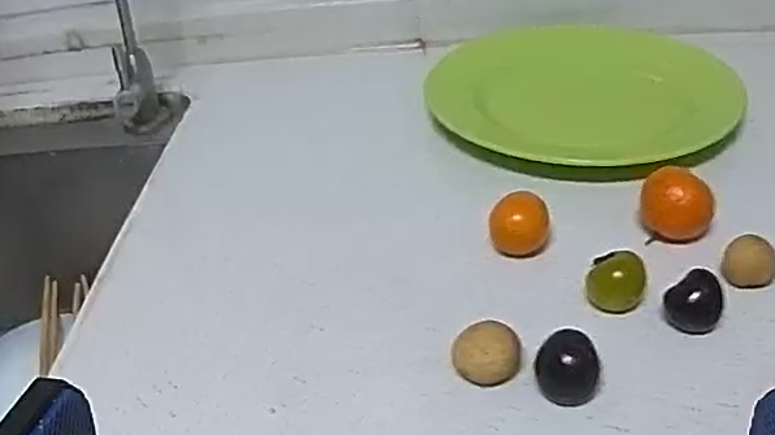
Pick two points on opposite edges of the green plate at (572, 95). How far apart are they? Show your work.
True span ≈ 21.7 cm
Opposite edges: (425, 97), (745, 97)
Apparent span = 745 - 425 = 320 px
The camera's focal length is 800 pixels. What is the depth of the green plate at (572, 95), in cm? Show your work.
Depth = focal length * true span / apparent span = 800 * 21.7 / 320 = 54.2 cm
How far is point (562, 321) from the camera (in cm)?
35.7
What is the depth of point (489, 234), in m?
0.423
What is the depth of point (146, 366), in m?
0.345
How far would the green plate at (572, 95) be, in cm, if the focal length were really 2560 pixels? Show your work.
Depth = focal length * true span / apparent span = 2560 * 21.7 / 320 = 173.6 cm
